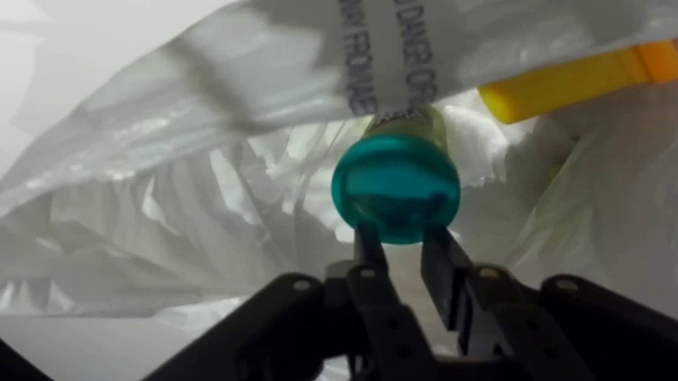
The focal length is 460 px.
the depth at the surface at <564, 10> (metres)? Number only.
0.117
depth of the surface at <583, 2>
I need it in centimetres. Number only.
11.5
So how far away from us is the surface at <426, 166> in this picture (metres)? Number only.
0.167
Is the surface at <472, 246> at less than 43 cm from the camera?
Yes
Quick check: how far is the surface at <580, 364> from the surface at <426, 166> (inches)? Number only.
3.6
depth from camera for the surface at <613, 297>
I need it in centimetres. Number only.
11.9
